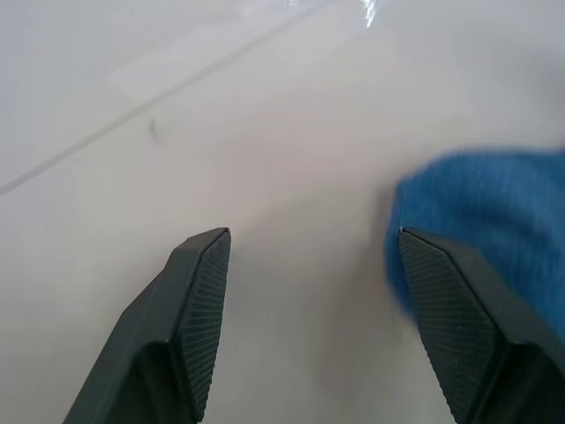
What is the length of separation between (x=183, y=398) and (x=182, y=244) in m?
0.040

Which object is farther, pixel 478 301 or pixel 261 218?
pixel 261 218

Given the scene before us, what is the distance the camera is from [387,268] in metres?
0.104

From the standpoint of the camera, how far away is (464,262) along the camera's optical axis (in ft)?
0.232

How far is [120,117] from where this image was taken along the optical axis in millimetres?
134

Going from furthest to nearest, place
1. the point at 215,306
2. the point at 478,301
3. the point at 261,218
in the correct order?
the point at 261,218 > the point at 215,306 > the point at 478,301

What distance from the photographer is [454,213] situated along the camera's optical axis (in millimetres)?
114

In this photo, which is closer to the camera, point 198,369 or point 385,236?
point 198,369

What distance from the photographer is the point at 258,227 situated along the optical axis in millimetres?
109

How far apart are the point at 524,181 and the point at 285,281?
8.1 centimetres

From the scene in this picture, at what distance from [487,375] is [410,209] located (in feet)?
0.207

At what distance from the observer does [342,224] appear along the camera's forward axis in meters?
0.112

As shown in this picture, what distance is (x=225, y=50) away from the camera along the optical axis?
6.31 inches

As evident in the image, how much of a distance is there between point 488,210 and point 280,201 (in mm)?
65

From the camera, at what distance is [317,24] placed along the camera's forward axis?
0.176 metres

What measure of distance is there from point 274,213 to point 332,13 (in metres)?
0.130

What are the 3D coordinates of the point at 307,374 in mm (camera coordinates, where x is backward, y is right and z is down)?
(-82, 6, 38)

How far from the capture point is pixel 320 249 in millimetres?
107

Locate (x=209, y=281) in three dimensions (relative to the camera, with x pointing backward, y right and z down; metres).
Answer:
(-0.081, -0.017, 0.016)

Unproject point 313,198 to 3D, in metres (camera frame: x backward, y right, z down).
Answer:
(-0.117, 0.010, -0.005)

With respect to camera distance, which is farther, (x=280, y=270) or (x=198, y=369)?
(x=280, y=270)

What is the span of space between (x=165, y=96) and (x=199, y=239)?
7.6 centimetres

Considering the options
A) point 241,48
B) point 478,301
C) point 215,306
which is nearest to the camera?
point 478,301
